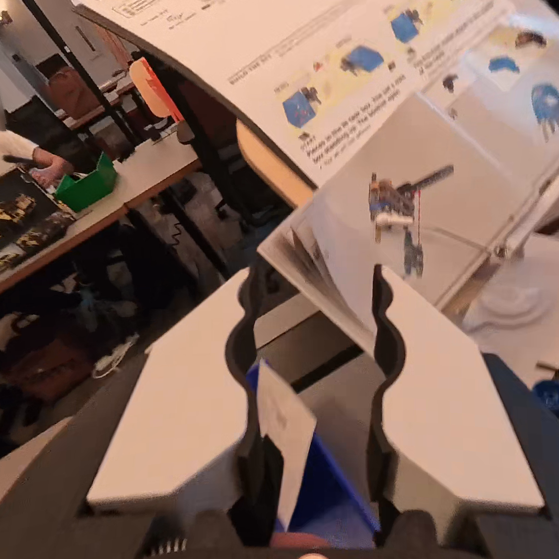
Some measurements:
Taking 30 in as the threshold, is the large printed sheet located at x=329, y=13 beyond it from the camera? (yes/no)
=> No.
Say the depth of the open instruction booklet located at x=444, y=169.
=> 289 mm.
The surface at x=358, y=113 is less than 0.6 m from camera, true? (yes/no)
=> Yes.
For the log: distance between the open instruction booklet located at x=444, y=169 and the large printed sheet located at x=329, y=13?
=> approx 177 mm
